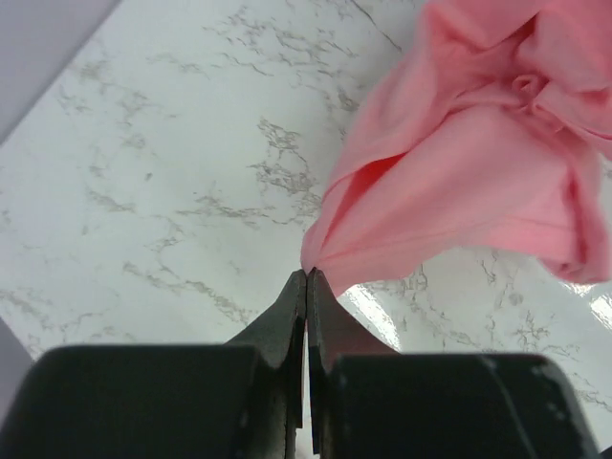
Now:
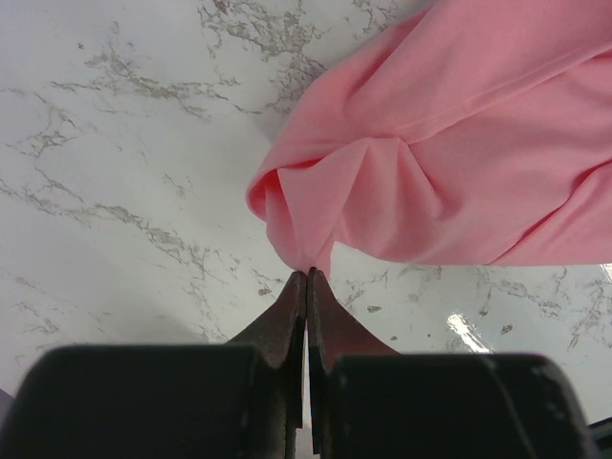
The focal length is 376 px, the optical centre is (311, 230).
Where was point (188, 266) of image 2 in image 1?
[237, 323]
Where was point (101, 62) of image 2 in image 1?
[204, 200]
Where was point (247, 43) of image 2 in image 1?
[280, 188]
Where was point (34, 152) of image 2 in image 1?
[157, 249]
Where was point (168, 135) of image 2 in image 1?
[234, 237]
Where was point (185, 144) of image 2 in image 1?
[243, 243]
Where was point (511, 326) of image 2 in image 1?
hidden
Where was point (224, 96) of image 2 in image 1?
[266, 215]
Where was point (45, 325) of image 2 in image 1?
hidden
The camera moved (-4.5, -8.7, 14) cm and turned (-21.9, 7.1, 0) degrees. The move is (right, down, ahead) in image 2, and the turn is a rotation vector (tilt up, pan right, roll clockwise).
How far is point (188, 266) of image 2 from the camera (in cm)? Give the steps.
Match in image 1: (237, 323)
Lens distortion: small
Corrected for the turn = (237, 323) rotated by (21.9, -7.1, 0) degrees = (189, 178)
Parallax in y = 178 - 266 = -88 px
Pixels from centre = 178 - 230 = -52 px
Depth = (focal length · move down - pixels from centre · move ahead) / parallax = (376 · (-8.7) - (-52) · 14) / (-88) = (-3271.2 - (-728)) / (-88) = -2543.2 / (-88) = 28.9 cm
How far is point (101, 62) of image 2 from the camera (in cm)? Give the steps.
Match in image 1: (204, 200)
Lens distortion: small
Corrected for the turn = (204, 200) rotated by (21.9, -7.1, 0) degrees = (135, 37)
Parallax in x = 135 - 101 = 34 px
Pixels from centre = 135 - 311 = -176 px
Depth = (focal length · move right - pixels from centre · move ahead) / parallax = (376 · (-4.5) - (-176) · 14) / 34 = (-1692 - (-2464)) / 34 = 772 / 34 = 22.7 cm
